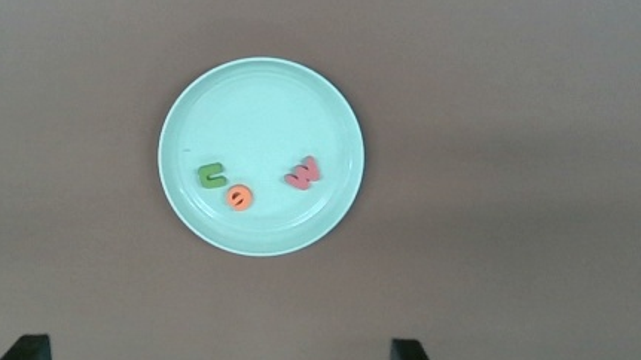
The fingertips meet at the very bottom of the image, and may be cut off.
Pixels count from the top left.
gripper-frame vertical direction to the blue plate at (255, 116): up
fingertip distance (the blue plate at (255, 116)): 412mm
